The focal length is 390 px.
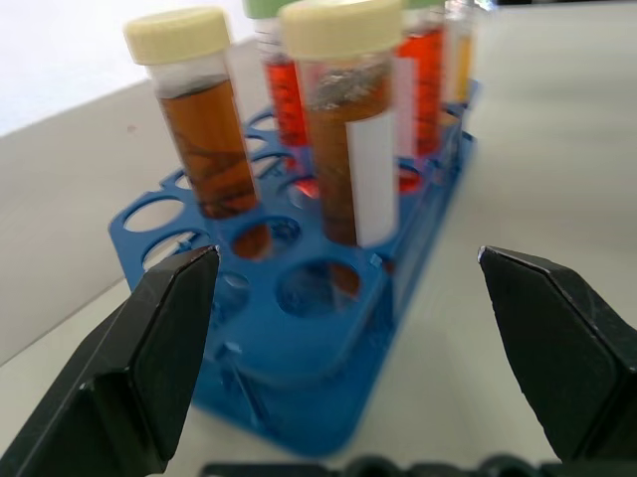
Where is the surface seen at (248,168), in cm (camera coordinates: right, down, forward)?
(-3.0, -3.1, 17.0)

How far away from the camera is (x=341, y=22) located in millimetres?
101

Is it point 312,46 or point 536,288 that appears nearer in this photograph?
point 536,288

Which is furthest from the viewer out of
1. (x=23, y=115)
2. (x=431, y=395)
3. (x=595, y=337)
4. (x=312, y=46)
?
(x=23, y=115)

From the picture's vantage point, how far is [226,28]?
141 millimetres

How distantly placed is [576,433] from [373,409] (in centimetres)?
7.8

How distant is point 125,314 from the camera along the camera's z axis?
6.7 cm

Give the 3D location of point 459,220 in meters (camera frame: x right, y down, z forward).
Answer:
(0.078, -0.011, 0.215)

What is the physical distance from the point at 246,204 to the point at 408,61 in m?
0.091

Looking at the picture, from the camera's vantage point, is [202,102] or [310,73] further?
[202,102]

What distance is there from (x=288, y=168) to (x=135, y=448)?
0.157 metres

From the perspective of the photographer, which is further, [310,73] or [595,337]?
[310,73]

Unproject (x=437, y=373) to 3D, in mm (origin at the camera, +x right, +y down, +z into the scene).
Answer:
(44, 49, 144)

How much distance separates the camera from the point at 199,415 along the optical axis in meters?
0.146

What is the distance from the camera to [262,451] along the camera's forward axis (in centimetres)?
13.2

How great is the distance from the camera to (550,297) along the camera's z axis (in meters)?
0.074

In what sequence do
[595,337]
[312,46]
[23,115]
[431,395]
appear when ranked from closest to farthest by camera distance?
[595,337]
[312,46]
[431,395]
[23,115]

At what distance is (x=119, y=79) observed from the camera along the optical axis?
0.584m

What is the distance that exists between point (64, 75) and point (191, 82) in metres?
0.521

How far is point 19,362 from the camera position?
0.183 metres

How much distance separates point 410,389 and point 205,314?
0.086m

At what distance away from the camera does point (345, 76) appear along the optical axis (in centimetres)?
11.0

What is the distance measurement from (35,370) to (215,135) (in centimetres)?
13.7
